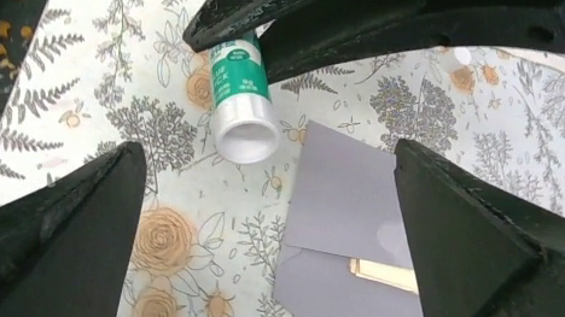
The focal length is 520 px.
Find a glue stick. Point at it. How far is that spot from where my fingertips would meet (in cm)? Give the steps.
Where the fingertips would meet: at (267, 153), depth ≈ 14.9 cm
Glue stick: at (245, 130), depth ≈ 15.9 cm
Forward = object depth − fingertip depth = 15.9 − 14.9 = 1.0 cm
Right of the fingertips ≈ -0.7 cm
Down from the fingertips ≈ -0.6 cm
Distance = √(forward² + right² + down²) = √(1.0² + (-0.7)² + (-0.6)²) = 1.4 cm
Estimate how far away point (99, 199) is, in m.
0.113
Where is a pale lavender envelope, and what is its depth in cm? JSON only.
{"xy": [362, 315], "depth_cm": 35.4}
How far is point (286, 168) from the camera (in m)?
0.370
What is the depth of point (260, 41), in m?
0.202
